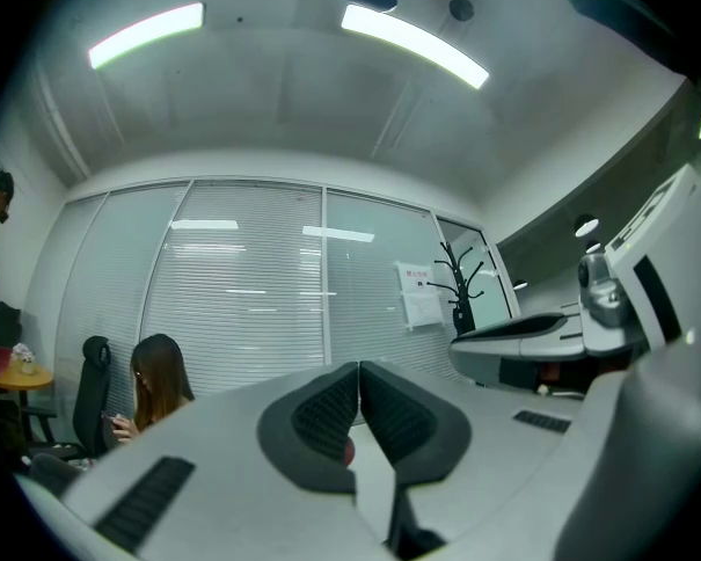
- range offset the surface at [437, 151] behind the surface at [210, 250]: 100 cm
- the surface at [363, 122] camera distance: 159 cm
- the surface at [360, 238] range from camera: 117 cm
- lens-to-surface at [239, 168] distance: 108 cm
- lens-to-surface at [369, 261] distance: 112 cm
